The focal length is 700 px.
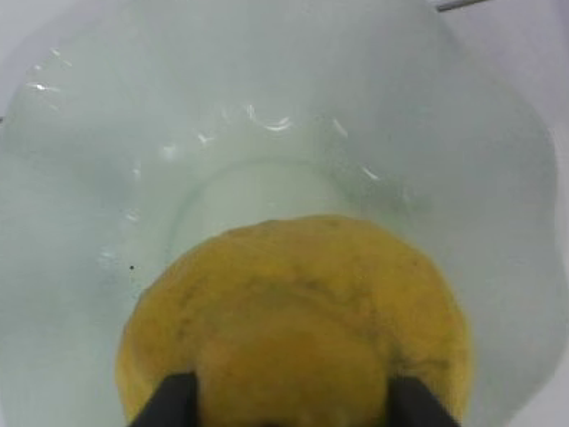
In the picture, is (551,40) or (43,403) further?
(551,40)

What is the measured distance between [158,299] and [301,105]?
18.8cm

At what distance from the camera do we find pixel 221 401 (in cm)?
10.2

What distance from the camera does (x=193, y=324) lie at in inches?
4.86

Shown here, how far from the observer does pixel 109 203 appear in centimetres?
29.3

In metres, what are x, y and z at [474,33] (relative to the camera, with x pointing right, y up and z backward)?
(0.085, 0.080, -0.322)

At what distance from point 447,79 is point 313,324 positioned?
7.54 inches

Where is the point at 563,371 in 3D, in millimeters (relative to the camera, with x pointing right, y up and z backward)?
(116, -66, -293)

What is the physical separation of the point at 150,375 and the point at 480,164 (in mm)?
187

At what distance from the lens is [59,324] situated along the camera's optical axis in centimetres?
26.4

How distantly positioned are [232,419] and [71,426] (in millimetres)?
170

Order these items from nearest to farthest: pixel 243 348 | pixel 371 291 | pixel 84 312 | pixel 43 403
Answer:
pixel 243 348, pixel 371 291, pixel 43 403, pixel 84 312

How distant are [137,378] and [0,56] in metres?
0.242

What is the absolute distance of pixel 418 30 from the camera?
0.277 meters

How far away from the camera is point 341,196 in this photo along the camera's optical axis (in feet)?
1.007

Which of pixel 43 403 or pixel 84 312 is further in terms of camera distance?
pixel 84 312

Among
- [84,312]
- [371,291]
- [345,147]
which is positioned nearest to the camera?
[371,291]

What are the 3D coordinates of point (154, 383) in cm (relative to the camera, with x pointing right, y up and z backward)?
(-2.4, -3.1, -12.8)

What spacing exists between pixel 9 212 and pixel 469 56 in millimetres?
181

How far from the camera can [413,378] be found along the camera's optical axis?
117 millimetres

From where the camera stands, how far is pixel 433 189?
0.298 meters

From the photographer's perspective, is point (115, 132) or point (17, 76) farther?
point (17, 76)

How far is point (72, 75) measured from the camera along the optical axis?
0.270m
